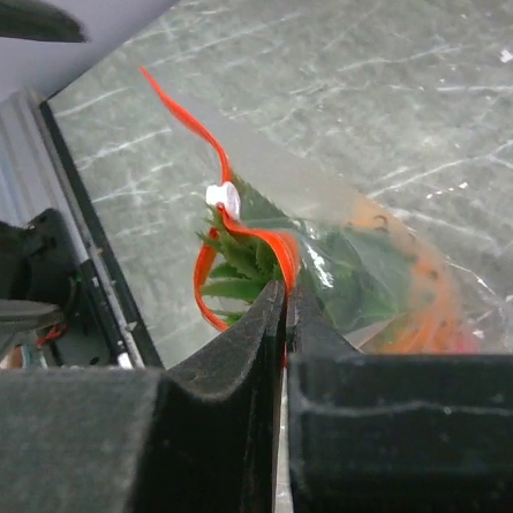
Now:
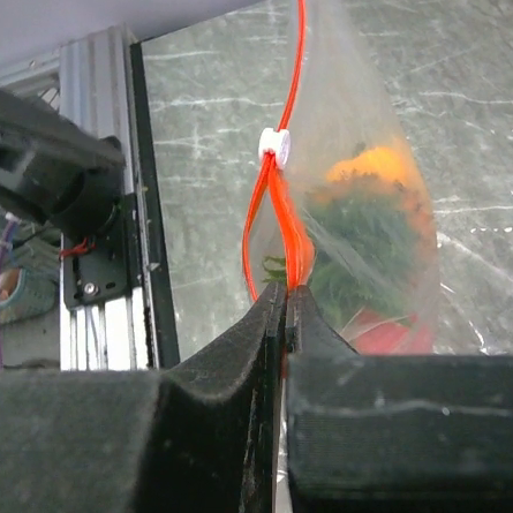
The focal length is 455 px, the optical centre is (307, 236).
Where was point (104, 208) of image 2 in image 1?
[62, 286]
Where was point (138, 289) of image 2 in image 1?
[123, 355]
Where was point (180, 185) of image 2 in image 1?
[131, 237]
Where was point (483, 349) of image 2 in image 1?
[472, 316]
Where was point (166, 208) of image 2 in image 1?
[125, 265]
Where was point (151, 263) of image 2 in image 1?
[129, 323]
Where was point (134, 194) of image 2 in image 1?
[90, 260]
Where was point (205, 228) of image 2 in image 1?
[169, 274]
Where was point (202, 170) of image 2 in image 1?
[148, 215]
